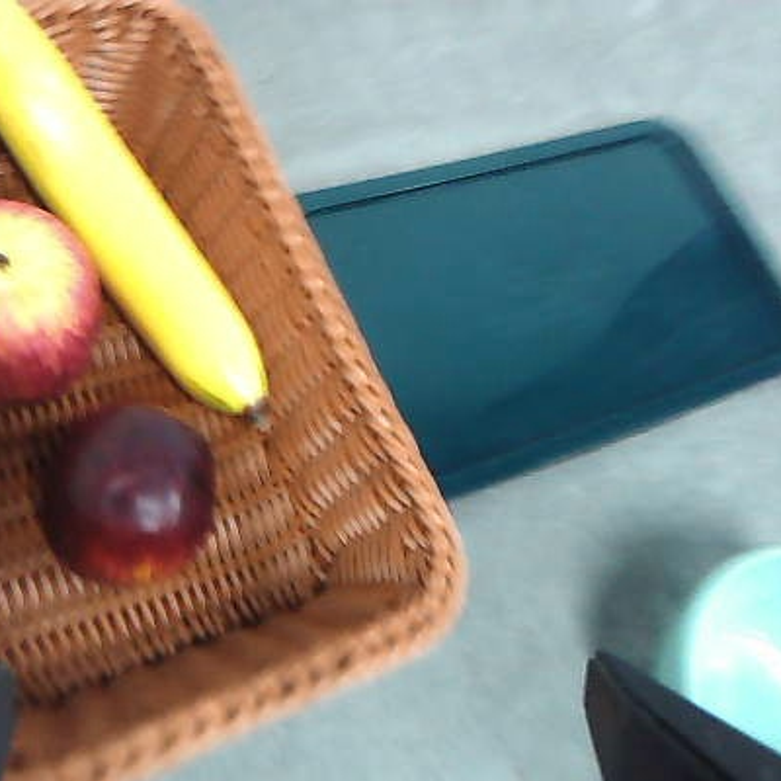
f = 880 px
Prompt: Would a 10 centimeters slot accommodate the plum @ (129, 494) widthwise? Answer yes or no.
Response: Yes

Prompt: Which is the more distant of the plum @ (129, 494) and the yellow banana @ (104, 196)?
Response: yellow banana

